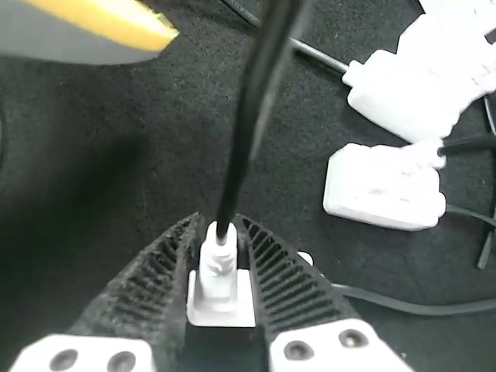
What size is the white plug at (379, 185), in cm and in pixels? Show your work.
Actual size ≈ 5.1 cm
Opposite edges: (325, 185), (439, 185)
Apparent size = 439 − 325 = 114 px
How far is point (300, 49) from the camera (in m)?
0.182
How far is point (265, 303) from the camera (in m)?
0.092
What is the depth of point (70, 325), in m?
0.136
